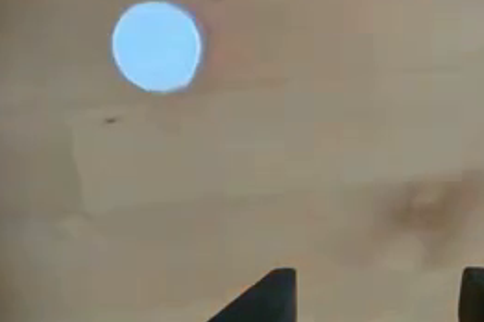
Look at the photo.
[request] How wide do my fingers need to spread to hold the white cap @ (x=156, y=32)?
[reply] 27 mm
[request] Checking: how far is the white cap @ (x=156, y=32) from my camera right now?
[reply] 181 mm
